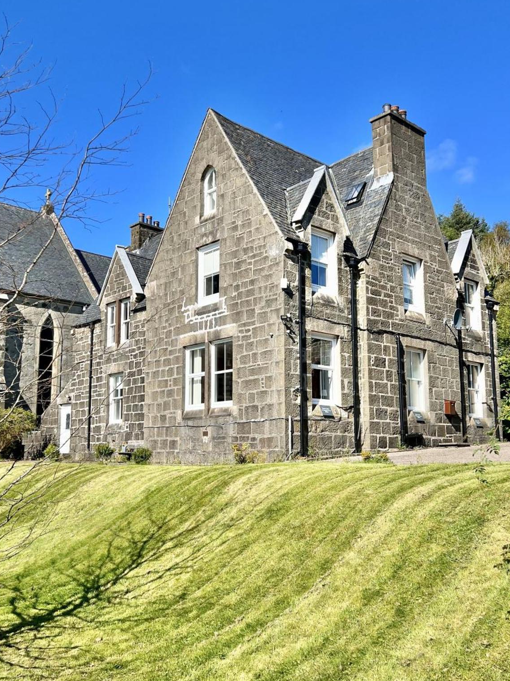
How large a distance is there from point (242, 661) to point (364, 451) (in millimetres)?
10128

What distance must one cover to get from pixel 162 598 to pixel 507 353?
5388 mm

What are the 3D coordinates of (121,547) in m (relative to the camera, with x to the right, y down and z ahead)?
(-2.26, 3.52, 10.62)

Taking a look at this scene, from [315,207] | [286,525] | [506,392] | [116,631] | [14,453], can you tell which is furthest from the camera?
[14,453]

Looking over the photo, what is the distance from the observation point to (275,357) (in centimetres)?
1686

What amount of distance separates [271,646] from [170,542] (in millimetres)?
4118

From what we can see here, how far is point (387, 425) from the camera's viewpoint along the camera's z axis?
18.5 meters

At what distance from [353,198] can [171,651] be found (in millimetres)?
16719

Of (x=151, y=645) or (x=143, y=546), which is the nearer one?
(x=151, y=645)

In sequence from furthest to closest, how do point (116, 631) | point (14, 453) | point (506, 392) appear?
point (14, 453)
point (116, 631)
point (506, 392)

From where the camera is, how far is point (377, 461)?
14.5 metres

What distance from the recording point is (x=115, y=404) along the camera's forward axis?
24586mm

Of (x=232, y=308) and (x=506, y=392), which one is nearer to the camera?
(x=506, y=392)

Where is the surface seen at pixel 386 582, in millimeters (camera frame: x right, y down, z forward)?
(1435, 2632, 6814)

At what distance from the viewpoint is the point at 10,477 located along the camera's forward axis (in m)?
17.6

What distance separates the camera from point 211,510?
11.0m

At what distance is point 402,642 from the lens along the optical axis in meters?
5.68

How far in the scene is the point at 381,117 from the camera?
21089mm

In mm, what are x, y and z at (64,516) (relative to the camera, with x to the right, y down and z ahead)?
(-4113, 3794, 13523)

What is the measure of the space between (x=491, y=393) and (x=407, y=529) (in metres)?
16.8

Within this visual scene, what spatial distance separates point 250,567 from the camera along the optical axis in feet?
27.4

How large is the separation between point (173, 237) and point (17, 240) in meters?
18.4

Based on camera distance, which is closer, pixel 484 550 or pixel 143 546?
pixel 484 550
